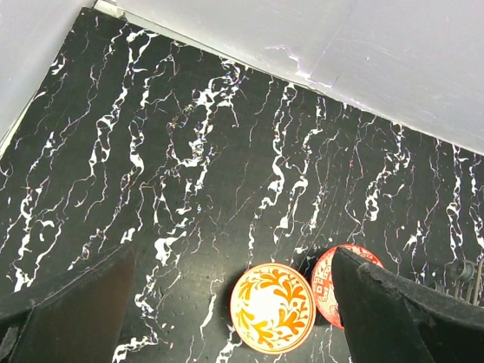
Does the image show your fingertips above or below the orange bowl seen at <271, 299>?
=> above
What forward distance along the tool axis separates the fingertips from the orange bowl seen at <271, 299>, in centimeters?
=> ~13.1 cm
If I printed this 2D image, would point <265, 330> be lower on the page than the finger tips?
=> yes
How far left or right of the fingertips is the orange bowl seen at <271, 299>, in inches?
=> 2.1 in right
